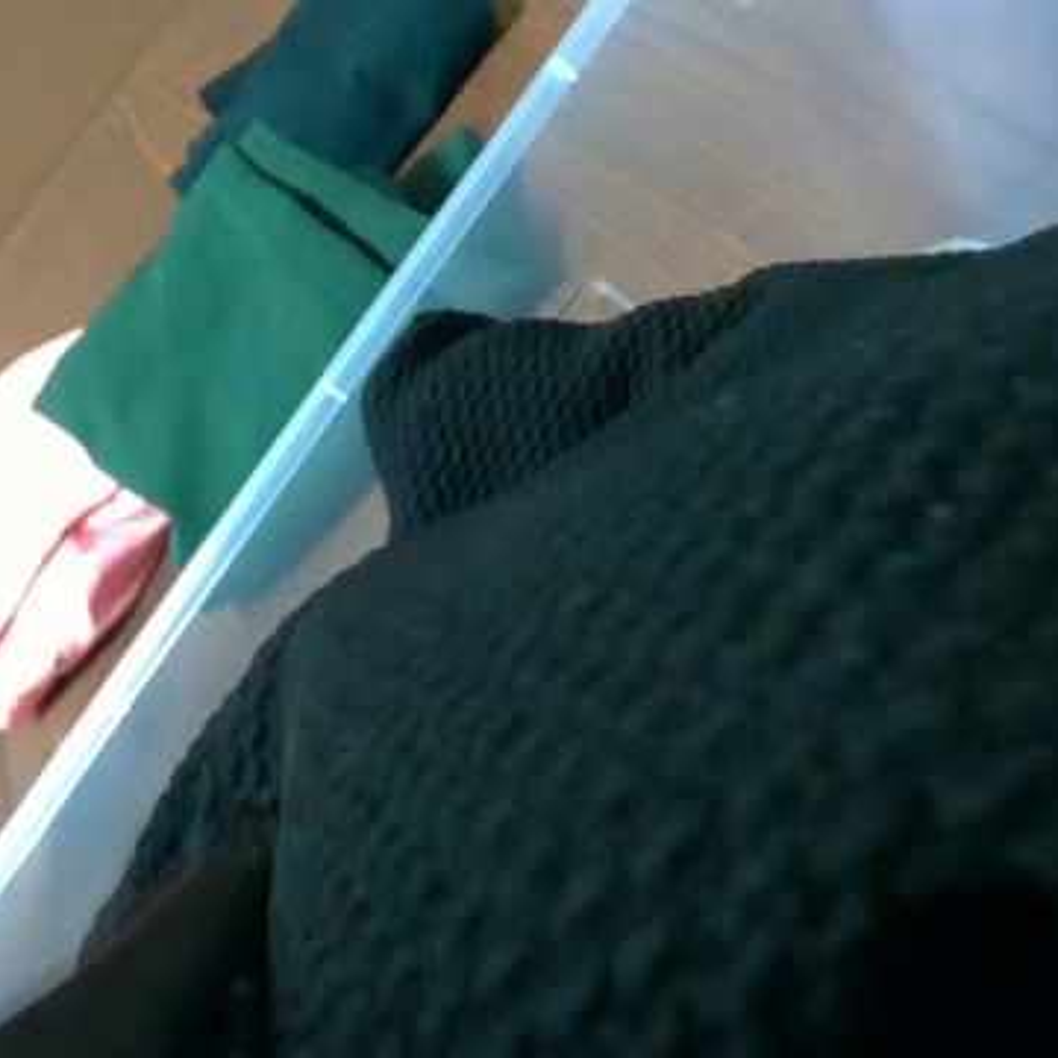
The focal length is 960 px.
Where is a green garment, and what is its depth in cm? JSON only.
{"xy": [189, 371], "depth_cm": 36.2}
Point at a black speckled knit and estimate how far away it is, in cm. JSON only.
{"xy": [853, 718], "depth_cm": 5.7}
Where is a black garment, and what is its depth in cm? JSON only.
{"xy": [351, 83], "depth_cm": 43.9}
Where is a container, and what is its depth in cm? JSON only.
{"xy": [736, 133], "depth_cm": 33.7}
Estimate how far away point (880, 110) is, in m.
0.305
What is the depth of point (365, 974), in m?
0.062
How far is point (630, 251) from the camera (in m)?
0.345
